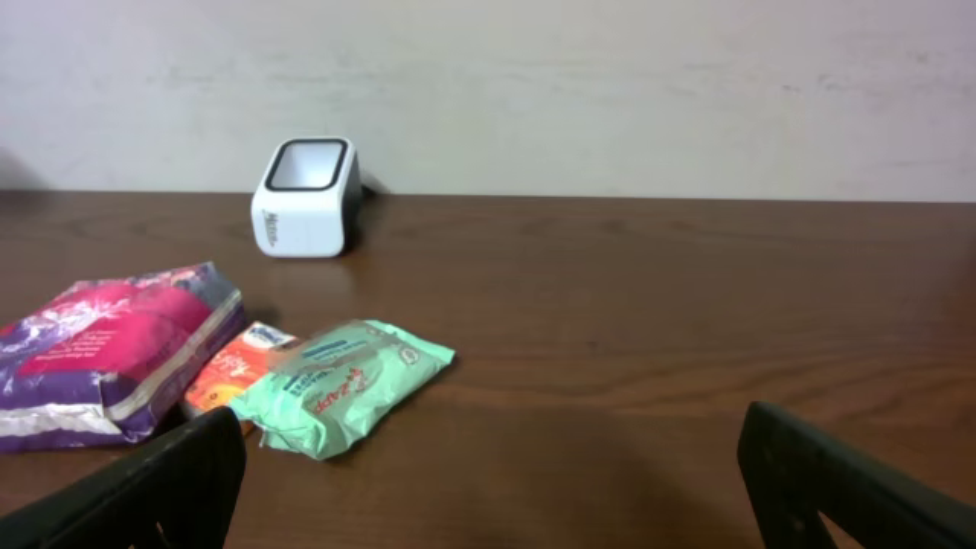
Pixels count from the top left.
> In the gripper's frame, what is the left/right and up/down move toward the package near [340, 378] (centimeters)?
8.7 centimeters to the left, 11.1 centimeters down
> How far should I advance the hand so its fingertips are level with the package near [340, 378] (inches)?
6.8 inches
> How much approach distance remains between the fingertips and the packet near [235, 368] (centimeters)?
18.8 centimeters
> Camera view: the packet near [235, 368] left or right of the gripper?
Left
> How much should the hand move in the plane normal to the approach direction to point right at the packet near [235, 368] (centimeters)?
16.0 centimeters to the left, 11.5 centimeters down
